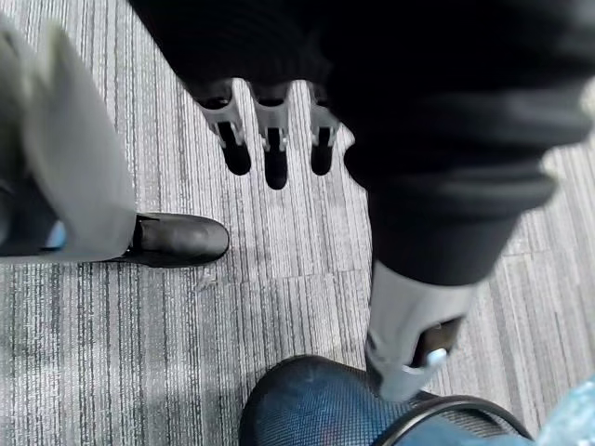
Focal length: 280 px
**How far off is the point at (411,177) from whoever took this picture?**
4.9 cm.

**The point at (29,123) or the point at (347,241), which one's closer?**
The point at (29,123).

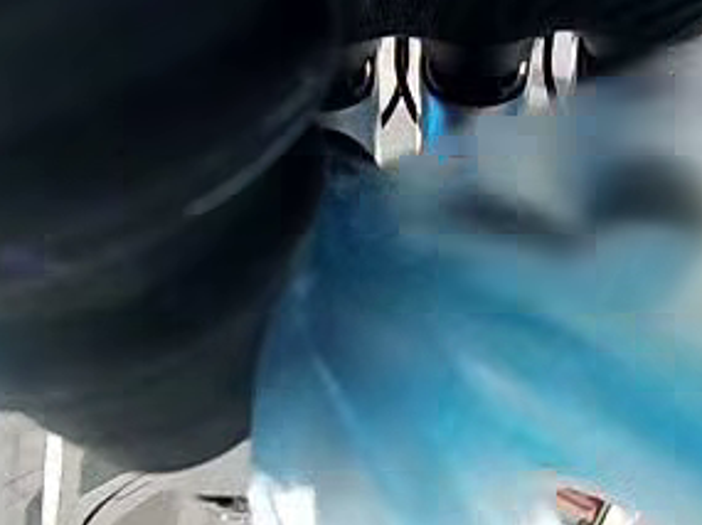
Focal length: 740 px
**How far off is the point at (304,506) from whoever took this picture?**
12.4 cm.

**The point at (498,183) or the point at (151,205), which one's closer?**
The point at (151,205).

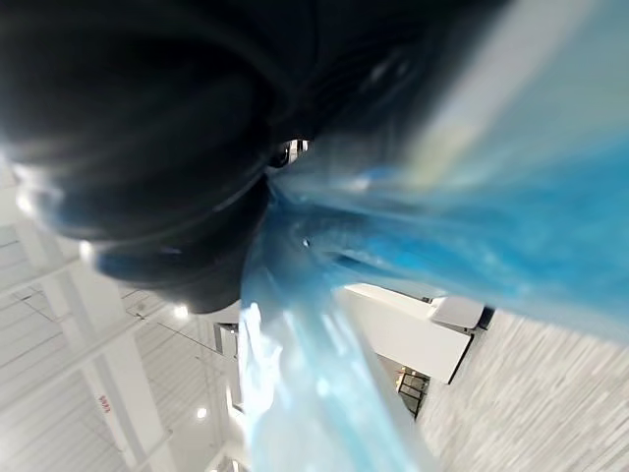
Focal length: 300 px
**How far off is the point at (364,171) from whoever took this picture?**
7.4 cm.

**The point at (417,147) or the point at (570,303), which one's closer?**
The point at (417,147).

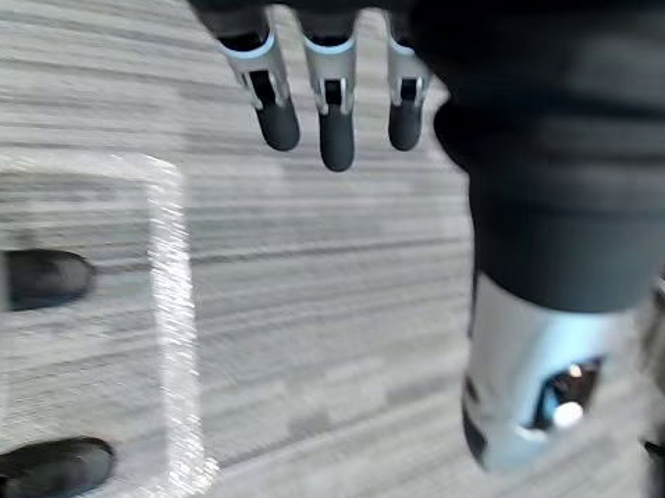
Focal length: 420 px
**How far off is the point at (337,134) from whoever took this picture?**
16.1 cm.

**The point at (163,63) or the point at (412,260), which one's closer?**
The point at (163,63).

